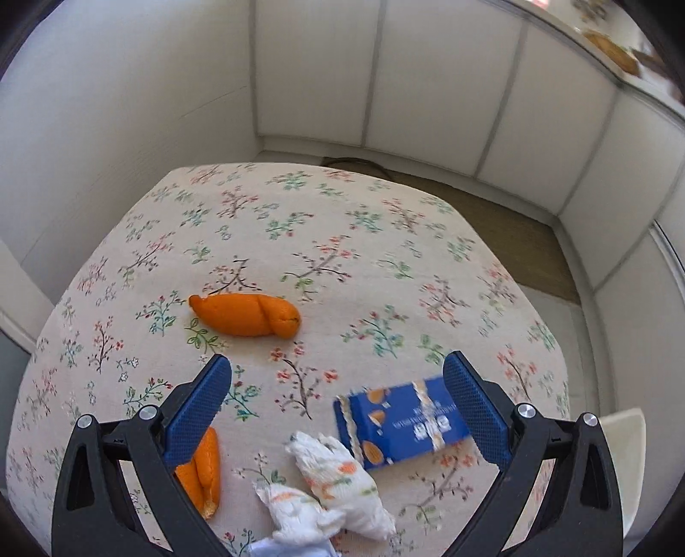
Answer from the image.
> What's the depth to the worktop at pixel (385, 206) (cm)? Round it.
30 cm from the camera.
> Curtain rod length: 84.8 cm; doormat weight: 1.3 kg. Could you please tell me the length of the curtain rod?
84.8 cm
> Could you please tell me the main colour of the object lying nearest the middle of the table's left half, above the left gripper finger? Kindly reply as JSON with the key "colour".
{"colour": "orange"}
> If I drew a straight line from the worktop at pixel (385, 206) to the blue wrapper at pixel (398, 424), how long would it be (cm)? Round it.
It comes to 24 cm.
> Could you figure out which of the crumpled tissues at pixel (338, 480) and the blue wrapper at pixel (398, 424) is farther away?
That's the blue wrapper.
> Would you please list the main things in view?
Orange objects, blue packet, crumpled white wad, floral tablecloth, gripper fingers, white cabinets
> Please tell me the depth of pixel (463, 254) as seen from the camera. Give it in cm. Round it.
It's 28 cm away.
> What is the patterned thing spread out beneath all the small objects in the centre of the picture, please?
A floral tablecloth
